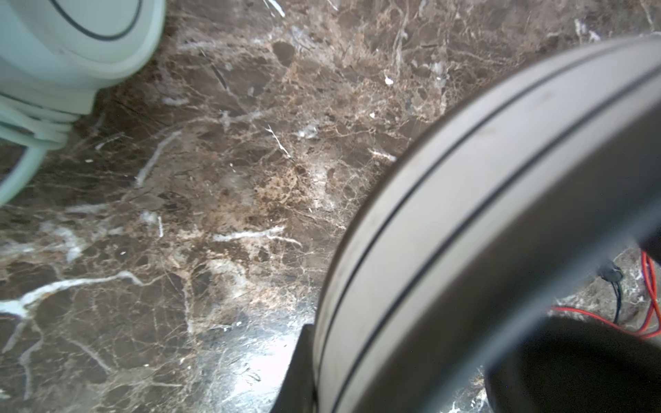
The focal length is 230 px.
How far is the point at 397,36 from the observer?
194 mm

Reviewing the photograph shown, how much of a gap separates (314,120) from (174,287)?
0.145 m

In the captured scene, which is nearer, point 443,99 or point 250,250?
point 250,250

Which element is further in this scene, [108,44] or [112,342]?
[112,342]

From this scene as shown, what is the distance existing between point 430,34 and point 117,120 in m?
0.246

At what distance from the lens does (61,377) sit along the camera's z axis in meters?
0.137

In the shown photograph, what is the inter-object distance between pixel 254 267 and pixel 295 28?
0.548 feet

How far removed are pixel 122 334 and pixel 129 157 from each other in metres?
0.104

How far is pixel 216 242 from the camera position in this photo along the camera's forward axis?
15.9 centimetres

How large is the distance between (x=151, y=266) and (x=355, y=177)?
15.2 centimetres

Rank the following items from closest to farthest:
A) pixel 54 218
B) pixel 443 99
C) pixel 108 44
pixel 108 44 < pixel 54 218 < pixel 443 99

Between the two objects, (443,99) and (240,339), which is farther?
(443,99)

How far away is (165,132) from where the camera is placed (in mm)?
150

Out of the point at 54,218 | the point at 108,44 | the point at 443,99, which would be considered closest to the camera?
the point at 108,44

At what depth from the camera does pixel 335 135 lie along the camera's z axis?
18.0 centimetres

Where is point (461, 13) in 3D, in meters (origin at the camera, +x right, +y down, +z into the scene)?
(0.122, -0.164, 0.211)

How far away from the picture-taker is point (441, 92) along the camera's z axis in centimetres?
20.6

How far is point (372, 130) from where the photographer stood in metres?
0.189

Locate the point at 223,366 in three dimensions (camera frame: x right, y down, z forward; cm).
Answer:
(-7.2, 10.4, 16.0)

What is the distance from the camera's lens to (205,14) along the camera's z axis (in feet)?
0.512

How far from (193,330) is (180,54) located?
6.75 inches

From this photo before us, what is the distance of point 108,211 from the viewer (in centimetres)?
14.3

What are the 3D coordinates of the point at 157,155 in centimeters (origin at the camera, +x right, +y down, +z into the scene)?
(-11.0, -3.1, 14.9)
